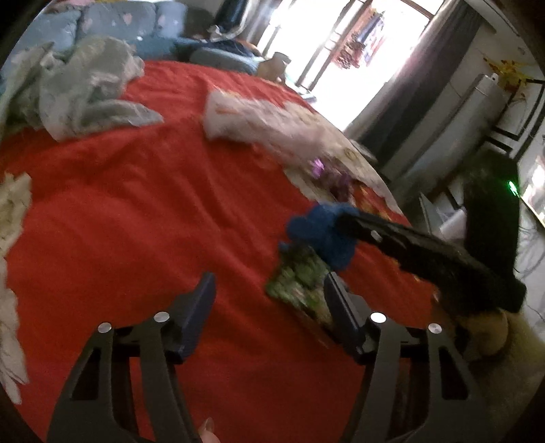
Locate a flat green snack wrapper and estimate the distance from the camera (centimeters).

(298, 277), 15.2 cm

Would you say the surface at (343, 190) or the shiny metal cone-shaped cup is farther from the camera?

No shiny metal cone-shaped cup in this image.

